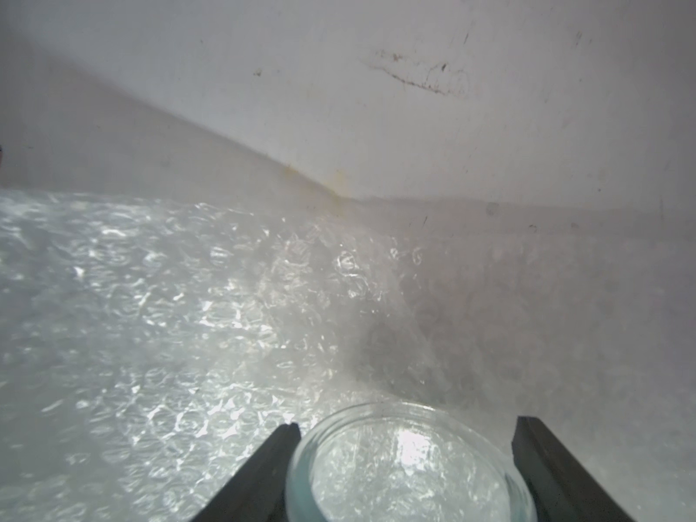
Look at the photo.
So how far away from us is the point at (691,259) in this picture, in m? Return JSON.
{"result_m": 0.087}

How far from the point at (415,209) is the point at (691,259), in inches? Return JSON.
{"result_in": 3.8}

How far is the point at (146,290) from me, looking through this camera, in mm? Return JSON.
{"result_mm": 124}

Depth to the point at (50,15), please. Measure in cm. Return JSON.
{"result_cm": 13.7}

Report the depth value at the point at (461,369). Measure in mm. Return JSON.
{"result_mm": 106}

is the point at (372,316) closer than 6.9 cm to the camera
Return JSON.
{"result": false}

